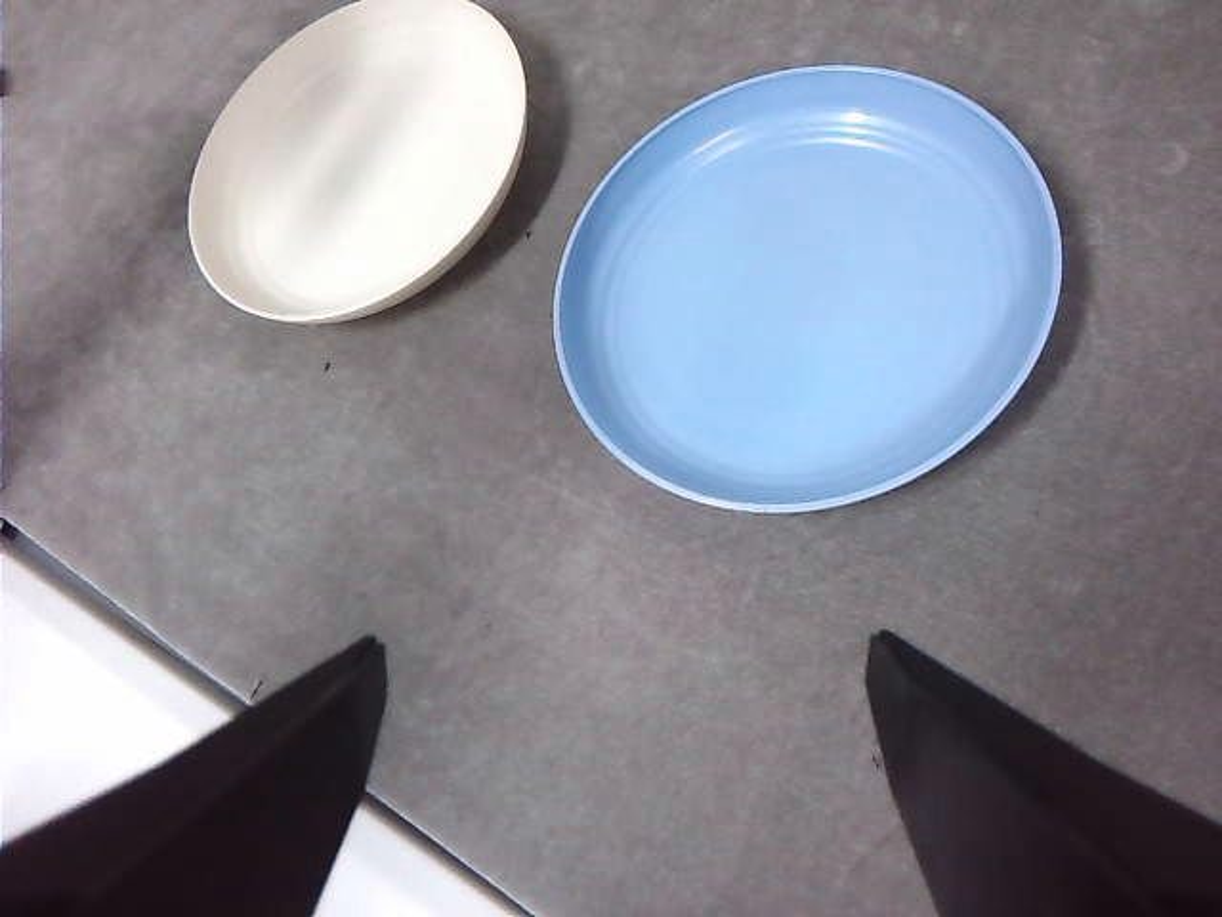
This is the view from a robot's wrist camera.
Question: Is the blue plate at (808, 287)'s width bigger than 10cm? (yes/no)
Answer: Yes

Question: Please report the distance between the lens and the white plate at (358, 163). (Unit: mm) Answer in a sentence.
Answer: The camera is separated from the white plate at (358, 163) by 466mm.

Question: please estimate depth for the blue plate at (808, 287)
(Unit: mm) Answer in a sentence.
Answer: The distance from the camera to the blue plate at (808, 287) is 365mm.

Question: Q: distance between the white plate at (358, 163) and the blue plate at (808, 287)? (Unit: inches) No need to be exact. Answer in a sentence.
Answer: The white plate at (358, 163) and the blue plate at (808, 287) are 10in apart.

